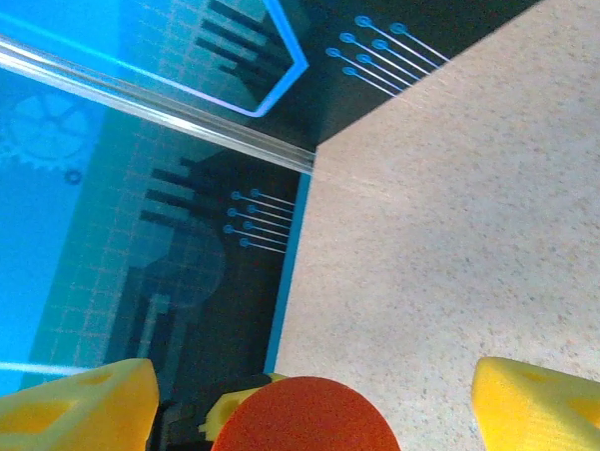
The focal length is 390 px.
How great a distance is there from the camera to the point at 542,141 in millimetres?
350

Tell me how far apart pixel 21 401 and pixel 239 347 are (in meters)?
0.756

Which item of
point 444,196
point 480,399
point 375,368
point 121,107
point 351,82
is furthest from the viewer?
point 121,107

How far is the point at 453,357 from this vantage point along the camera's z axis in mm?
375

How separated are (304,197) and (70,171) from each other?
0.454m

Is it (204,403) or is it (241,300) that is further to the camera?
(241,300)

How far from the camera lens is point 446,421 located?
14.24 inches

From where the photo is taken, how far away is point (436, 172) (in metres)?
0.470

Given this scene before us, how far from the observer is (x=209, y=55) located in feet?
2.002

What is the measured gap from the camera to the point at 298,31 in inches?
20.49

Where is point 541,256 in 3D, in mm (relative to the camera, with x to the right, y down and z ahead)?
(203, 26, 321)

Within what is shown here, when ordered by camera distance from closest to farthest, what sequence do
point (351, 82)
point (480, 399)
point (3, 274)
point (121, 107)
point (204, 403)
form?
1. point (480, 399)
2. point (204, 403)
3. point (351, 82)
4. point (3, 274)
5. point (121, 107)

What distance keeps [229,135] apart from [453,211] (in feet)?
1.732

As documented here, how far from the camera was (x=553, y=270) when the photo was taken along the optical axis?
1.013 ft

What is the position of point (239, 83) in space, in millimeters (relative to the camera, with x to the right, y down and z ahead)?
(-103, -241, 671)

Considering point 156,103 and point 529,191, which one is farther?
point 156,103

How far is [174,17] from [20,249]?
45.7cm

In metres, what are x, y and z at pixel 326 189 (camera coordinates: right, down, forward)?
(0.051, -0.068, 0.739)

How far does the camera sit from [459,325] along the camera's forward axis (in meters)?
0.379

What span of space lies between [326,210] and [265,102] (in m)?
0.226

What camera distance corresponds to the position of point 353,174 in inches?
25.97

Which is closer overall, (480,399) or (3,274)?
(480,399)

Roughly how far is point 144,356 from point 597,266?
0.698 meters
